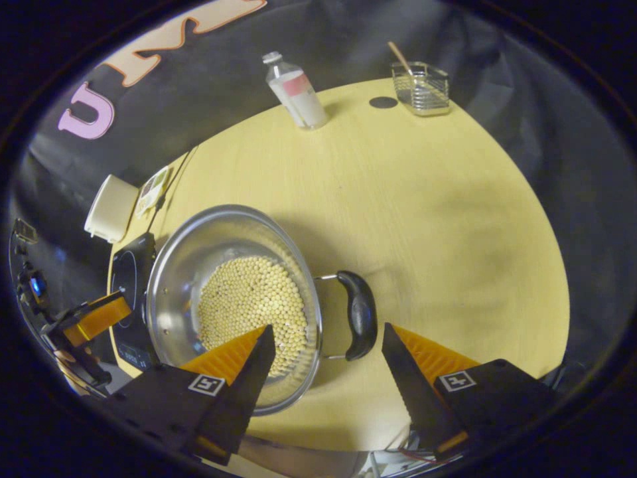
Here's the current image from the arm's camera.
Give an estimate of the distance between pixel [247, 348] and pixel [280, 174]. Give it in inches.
11.5
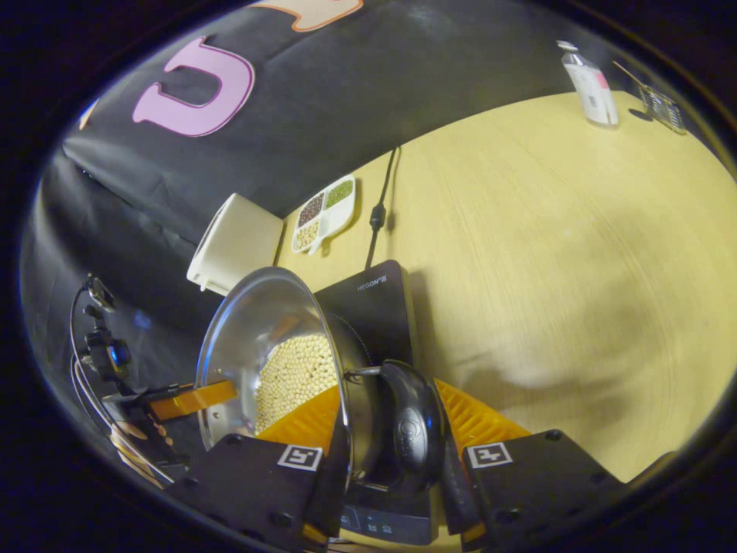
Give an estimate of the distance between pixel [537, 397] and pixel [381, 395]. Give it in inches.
4.2
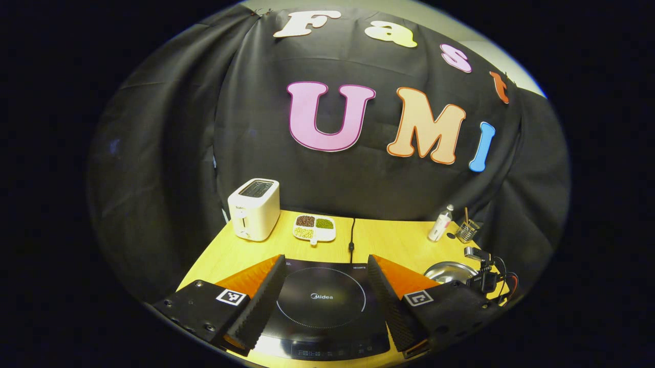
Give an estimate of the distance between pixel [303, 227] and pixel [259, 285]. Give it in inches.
19.9
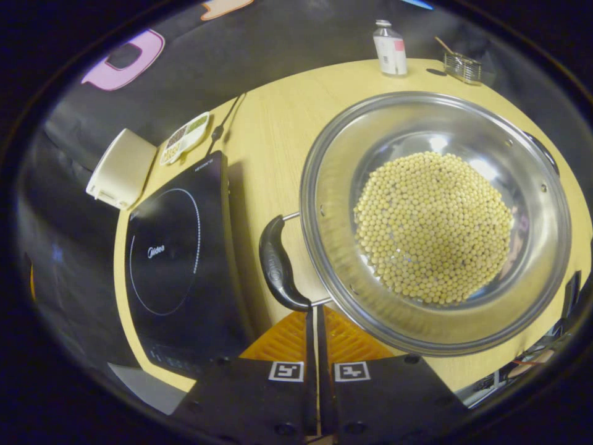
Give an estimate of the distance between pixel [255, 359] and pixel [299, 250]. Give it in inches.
6.3
